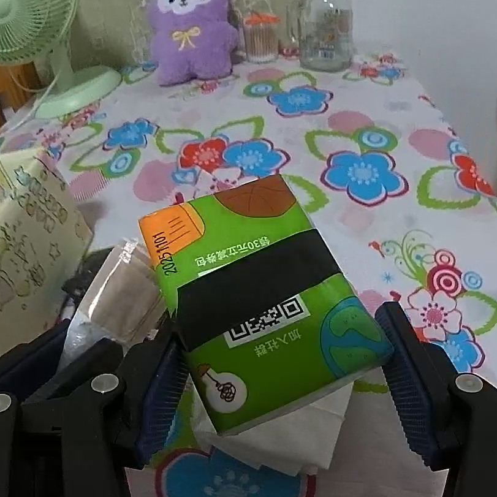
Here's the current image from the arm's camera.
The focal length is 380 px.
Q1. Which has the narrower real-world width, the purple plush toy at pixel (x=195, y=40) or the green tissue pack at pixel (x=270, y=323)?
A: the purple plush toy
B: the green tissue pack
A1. B

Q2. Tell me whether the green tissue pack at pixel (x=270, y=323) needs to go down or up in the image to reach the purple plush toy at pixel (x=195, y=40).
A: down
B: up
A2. B

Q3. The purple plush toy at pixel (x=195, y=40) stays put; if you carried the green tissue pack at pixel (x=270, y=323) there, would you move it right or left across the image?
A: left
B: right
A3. A

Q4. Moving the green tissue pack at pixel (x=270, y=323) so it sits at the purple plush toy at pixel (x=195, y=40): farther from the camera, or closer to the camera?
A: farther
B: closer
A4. A

